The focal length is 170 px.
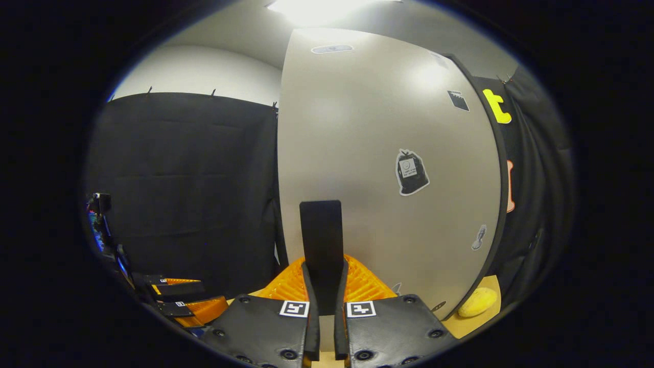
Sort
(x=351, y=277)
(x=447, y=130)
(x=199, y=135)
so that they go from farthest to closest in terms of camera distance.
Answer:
1. (x=199, y=135)
2. (x=447, y=130)
3. (x=351, y=277)

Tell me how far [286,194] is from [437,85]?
0.790ft

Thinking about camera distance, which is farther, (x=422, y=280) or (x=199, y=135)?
(x=199, y=135)

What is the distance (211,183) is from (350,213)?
30.42 inches

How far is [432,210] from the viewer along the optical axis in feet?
0.45

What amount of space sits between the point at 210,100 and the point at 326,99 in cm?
90.1

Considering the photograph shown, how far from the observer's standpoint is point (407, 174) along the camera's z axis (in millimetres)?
142

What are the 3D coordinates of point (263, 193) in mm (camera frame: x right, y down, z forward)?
(-336, 36, 810)

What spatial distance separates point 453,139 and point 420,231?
12.0 cm

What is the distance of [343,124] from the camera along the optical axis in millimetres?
150

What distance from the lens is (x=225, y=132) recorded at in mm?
689

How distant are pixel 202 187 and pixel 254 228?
35.7 centimetres

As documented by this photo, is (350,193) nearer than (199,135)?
Yes

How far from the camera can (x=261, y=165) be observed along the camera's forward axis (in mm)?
817

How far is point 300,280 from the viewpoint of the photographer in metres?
0.09

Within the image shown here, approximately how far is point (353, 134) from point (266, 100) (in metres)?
2.06

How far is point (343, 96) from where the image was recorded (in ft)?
0.50

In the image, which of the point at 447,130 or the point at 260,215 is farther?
the point at 260,215

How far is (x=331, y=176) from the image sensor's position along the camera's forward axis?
5.85 inches

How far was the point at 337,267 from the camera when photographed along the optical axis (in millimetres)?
109

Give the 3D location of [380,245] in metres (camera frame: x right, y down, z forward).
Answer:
(0.050, 0.062, 0.142)

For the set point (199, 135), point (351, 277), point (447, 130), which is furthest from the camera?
point (199, 135)

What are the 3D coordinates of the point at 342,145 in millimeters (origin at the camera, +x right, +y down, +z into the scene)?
(14, -45, 149)
